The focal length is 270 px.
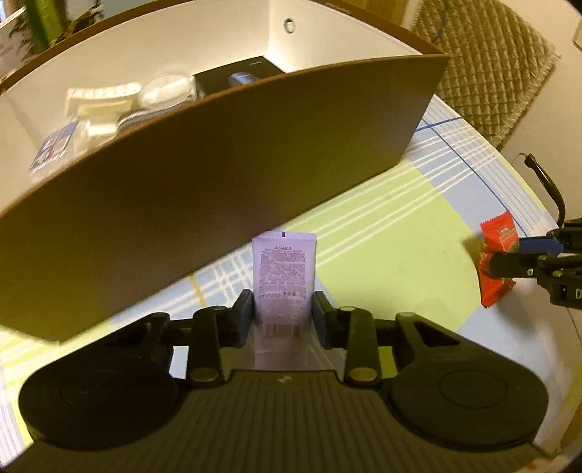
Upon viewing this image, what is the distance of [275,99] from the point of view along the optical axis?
0.322ft

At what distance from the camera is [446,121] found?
0.285 meters

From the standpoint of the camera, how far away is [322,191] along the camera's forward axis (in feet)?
0.629

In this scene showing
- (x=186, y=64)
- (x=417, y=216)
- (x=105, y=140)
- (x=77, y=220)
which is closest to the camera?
(x=77, y=220)

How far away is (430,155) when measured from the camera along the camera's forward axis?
248 millimetres

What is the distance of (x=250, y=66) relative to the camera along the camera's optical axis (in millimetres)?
226

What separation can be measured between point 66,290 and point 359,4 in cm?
84.9

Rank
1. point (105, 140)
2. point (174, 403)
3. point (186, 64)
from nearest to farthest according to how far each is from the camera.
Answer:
1. point (174, 403)
2. point (105, 140)
3. point (186, 64)

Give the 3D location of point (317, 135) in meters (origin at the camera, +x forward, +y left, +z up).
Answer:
(0.134, -0.017, 0.050)

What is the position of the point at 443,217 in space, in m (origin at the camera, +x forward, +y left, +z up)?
(0.209, -0.140, 0.012)

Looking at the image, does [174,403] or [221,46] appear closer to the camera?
[174,403]

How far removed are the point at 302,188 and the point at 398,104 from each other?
8.6cm

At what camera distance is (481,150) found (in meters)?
0.266

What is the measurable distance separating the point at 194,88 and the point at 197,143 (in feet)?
0.588

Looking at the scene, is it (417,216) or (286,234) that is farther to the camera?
(417,216)

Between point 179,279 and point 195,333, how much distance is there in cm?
9.9

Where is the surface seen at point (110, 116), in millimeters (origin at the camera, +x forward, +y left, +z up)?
(221, 180, 119)

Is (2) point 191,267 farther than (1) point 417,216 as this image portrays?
No

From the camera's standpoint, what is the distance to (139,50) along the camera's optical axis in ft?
0.713

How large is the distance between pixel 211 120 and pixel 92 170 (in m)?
0.046

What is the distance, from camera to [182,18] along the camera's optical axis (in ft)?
0.707

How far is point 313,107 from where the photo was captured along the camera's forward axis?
11.4 cm

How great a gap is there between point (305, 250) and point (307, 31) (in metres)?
0.243
